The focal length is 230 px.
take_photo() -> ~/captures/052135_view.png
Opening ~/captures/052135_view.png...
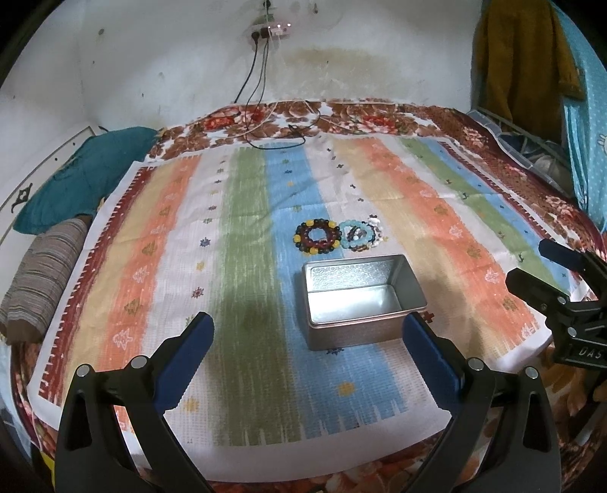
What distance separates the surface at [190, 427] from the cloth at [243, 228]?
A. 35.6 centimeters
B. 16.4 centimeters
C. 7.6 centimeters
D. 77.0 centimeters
A
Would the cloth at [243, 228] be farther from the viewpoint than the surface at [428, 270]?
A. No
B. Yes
B
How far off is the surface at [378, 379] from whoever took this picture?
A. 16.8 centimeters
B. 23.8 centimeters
B
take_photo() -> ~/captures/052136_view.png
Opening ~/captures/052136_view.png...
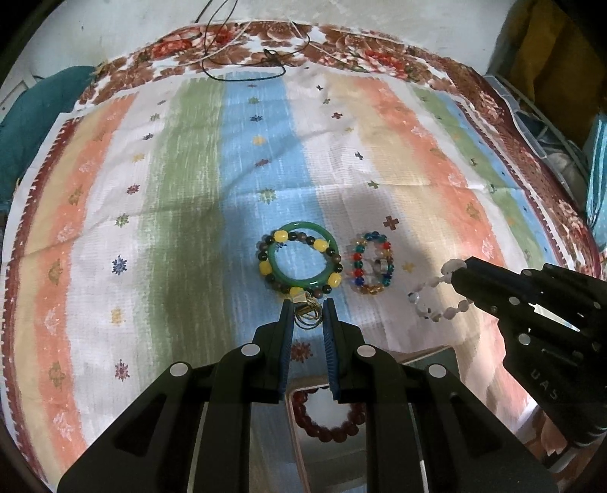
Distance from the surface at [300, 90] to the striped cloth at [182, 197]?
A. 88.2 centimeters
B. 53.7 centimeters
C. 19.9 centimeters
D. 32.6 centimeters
D
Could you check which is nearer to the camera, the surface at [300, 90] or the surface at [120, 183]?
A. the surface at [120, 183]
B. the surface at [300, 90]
A
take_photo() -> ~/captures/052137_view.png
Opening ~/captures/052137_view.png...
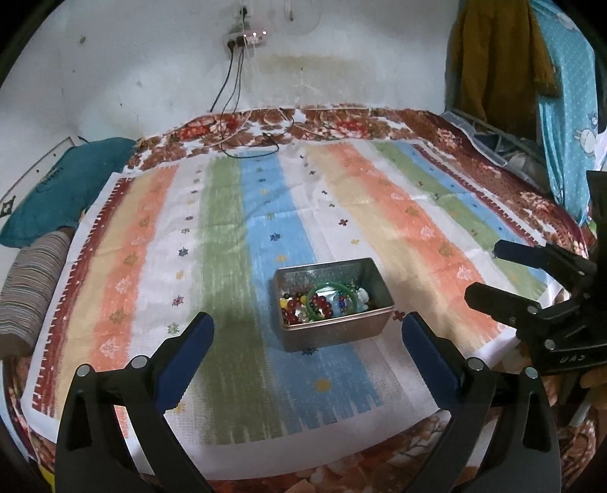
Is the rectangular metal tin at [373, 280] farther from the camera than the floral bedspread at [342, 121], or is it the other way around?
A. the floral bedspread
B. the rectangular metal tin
A
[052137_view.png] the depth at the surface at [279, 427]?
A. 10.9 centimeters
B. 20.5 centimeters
B
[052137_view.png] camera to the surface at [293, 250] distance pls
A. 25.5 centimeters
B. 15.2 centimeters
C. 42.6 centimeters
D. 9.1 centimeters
C
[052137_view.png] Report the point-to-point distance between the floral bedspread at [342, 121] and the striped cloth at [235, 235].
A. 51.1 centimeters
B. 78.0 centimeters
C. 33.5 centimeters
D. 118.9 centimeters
B
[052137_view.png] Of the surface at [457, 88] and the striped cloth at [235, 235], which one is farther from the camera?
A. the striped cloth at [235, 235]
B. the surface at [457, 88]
B
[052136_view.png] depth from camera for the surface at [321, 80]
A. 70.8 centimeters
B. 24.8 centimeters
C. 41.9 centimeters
C
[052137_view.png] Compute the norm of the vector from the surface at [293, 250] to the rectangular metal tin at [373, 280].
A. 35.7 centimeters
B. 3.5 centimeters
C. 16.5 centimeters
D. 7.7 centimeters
C
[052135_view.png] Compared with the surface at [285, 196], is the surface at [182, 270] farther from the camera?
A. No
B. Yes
A
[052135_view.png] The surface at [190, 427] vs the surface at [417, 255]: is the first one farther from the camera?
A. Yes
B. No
B
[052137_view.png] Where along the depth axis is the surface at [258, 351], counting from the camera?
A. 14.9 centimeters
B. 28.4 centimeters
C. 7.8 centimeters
B
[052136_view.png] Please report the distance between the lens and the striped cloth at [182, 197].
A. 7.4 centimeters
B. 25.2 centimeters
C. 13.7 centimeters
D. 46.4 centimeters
B
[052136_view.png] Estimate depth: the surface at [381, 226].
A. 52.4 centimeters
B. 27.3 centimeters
B
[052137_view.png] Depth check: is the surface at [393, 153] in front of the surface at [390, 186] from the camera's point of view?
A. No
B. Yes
A
